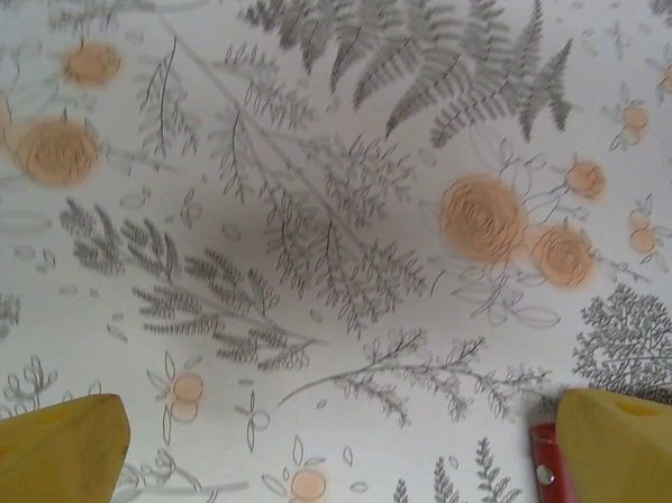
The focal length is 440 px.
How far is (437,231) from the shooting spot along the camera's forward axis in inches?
7.39

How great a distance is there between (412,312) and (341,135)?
0.266 feet

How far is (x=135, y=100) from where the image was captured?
0.176 meters

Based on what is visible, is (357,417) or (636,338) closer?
(357,417)

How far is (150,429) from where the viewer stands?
0.159 metres

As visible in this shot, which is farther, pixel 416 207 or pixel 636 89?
pixel 636 89

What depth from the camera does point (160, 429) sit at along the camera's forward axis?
15.9cm

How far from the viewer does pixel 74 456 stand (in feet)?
0.231

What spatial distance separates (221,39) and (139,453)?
0.551 ft

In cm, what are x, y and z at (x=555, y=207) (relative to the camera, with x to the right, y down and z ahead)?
(10.0, -2.0, 19.9)

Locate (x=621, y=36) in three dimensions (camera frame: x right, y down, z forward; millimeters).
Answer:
(145, -109, 220)

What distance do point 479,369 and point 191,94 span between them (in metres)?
0.165

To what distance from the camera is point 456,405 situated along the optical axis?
177 millimetres

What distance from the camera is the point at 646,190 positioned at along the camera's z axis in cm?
20.8

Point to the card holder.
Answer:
(545, 481)

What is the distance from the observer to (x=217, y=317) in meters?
0.168
